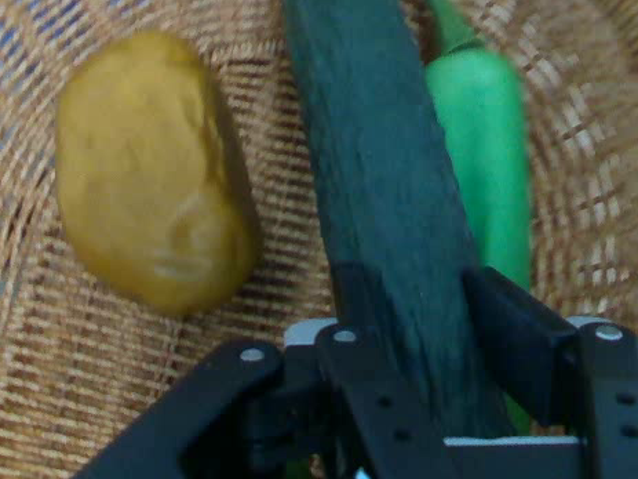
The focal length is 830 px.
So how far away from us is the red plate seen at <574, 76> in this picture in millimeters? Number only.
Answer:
not in the image
What's the camera's distance to the dark cucumber seen at <383, 173> in millimeters? Number only.
Answer:
186
